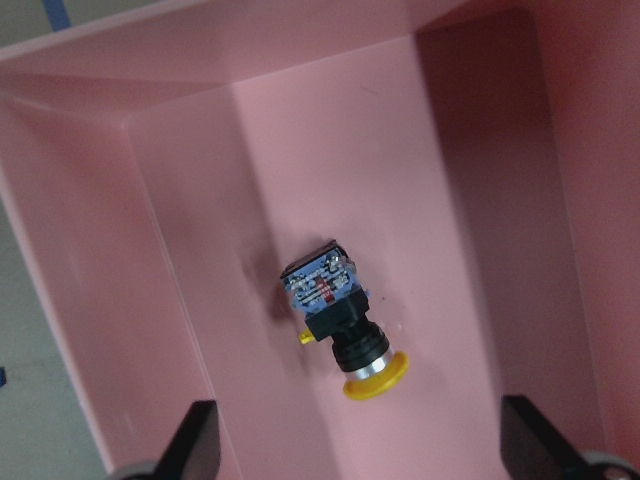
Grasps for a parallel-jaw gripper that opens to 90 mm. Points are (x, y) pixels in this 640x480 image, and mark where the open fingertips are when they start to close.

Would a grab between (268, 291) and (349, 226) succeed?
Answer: Yes

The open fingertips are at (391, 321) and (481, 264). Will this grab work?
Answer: No

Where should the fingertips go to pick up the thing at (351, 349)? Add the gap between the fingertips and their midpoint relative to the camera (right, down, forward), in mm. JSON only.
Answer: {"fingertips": [[299, 337], [390, 286]], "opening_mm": 57, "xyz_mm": [13, 38, 252]}

